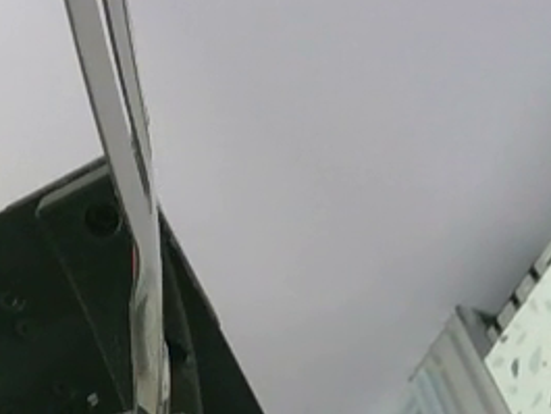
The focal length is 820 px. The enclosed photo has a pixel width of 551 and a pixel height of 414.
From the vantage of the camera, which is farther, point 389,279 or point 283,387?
point 283,387

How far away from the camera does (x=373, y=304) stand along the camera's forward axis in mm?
759

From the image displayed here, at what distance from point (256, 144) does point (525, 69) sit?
0.205 m

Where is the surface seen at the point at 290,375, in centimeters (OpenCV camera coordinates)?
(1.4, 16.4, 79.3)

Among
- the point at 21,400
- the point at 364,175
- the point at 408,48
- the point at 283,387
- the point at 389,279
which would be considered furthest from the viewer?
the point at 283,387

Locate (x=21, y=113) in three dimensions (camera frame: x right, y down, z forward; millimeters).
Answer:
(-191, -71, 614)

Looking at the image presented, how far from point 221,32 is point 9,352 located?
444mm

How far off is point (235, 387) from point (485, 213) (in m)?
0.559

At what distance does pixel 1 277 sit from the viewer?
0.186 m

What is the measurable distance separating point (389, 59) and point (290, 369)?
0.309 m

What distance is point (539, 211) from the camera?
0.728 m

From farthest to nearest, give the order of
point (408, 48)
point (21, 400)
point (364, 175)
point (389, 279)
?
1. point (389, 279)
2. point (364, 175)
3. point (408, 48)
4. point (21, 400)

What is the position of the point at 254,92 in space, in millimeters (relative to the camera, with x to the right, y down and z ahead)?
(-17, -83, 633)

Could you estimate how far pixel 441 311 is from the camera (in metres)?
0.776

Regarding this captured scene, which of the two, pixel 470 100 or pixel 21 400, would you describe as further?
pixel 470 100

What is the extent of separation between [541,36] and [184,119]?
0.872 feet

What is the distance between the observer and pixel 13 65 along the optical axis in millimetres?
595

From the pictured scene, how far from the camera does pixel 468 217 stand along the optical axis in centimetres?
72.1

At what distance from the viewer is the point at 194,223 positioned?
2.245 feet

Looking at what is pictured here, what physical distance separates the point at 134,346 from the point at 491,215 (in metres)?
0.593

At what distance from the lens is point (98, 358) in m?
0.192

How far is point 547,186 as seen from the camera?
71.6 centimetres
